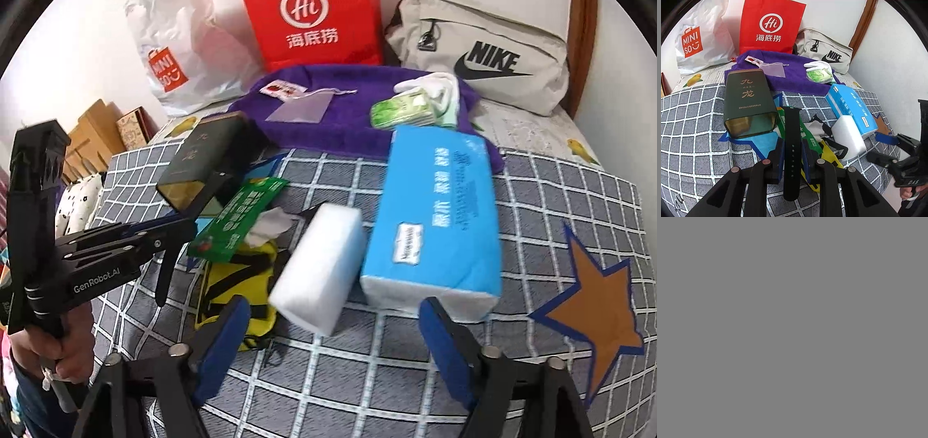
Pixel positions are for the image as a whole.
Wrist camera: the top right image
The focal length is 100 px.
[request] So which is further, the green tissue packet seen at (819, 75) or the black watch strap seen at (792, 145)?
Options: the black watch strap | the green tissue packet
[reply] the green tissue packet
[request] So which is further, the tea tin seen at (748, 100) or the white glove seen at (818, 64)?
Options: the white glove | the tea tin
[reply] the white glove
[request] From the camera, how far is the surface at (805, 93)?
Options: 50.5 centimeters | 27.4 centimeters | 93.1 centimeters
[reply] 27.4 centimeters
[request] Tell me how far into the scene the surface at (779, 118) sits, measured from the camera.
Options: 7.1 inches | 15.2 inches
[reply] 7.1 inches
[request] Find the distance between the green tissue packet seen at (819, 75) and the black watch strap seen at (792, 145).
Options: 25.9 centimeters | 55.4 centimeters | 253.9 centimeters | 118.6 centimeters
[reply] 25.9 centimeters
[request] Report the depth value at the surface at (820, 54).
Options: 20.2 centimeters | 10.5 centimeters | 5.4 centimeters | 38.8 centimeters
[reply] 38.8 centimeters
